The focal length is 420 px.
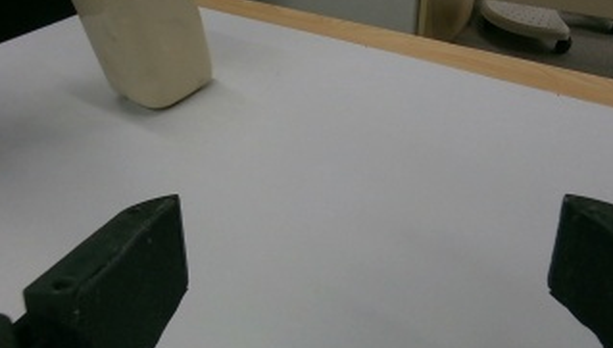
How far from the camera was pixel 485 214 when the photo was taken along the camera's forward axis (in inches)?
10.49

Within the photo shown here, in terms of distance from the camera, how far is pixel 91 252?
73mm

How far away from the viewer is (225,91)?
1.351ft

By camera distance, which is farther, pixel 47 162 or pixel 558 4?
pixel 558 4

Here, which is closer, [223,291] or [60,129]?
[223,291]

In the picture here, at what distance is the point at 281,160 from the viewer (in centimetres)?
32.5

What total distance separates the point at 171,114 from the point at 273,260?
20.0 cm

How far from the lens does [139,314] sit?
0.256 feet

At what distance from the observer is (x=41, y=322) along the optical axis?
6.3 centimetres

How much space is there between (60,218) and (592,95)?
47.6 cm

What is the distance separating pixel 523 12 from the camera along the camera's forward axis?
5.633 ft

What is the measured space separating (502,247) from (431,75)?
0.700 feet

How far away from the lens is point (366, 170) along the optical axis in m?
0.308

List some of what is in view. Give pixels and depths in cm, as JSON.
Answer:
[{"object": "cup", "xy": [141, 33], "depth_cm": 34.2}]

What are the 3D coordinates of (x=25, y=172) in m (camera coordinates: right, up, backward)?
(-0.220, 0.001, -0.340)

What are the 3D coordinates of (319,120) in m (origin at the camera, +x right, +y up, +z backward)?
(0.012, 0.046, -0.362)

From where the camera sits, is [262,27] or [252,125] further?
[262,27]

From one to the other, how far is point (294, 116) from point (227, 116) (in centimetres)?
6.0
